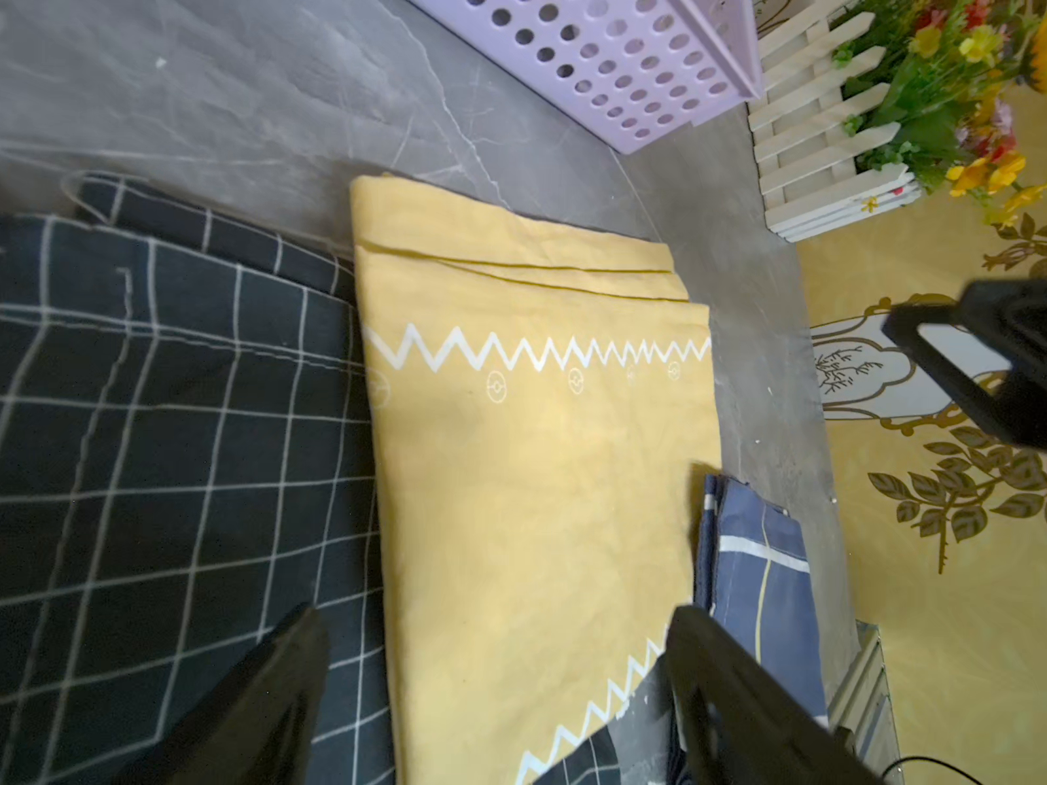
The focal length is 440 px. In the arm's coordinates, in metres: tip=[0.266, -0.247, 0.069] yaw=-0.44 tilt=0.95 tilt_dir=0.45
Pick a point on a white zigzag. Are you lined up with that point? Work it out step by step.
White zigzag: at (642, 350)
Spot straight below the gripper: (391, 591)
Offset right in the image: about 0.148 m
Offset up in the image: about 0.095 m
Image right, in the arm's axes = (cos(yaw), sin(yaw)) = (cos(-0.44), sin(-0.44)) = (0.905, -0.426)
Image up, in the arm's axes = (-sin(yaw), cos(yaw)) = (0.426, 0.905)
Move = offset right * image right + offset up * image up = 0.148 * (0.905, -0.426) + 0.095 * (0.426, 0.905) = (0.174, 0.023) m
New position = tip + move = (0.266, -0.247) + (0.174, 0.023) = (0.440, -0.224) m
Distance to move = sqrt(0.174^2 + 0.023^2) = 0.176 m
Lined up (within 0.02 m)? 0.176 >= 0.02, so no
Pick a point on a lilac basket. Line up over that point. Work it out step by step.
Lilac basket: at (642, 67)
Spot straight below the gripper: (391, 591)
Offset right in the image: about 0.116 m
Offset up in the image: about 0.225 m
Image right, in the arm's axes = (cos(yaw), sin(yaw)) = (cos(-0.44), sin(-0.44)) = (0.905, -0.426)
Image up, in the arm's axes = (-sin(yaw), cos(yaw)) = (0.426, 0.905)
Move = offset right * image right + offset up * image up = 0.116 * (0.905, -0.426) + 0.225 * (0.426, 0.905) = (0.201, 0.154) m
New position = tip + move = (0.266, -0.247) + (0.201, 0.154) = (0.467, -0.093) m
Distance to move = sqrt(0.201^2 + 0.154^2) = 0.253 m
Lined up before the move (within 0.02 m)? 0.253 >= 0.02, so no
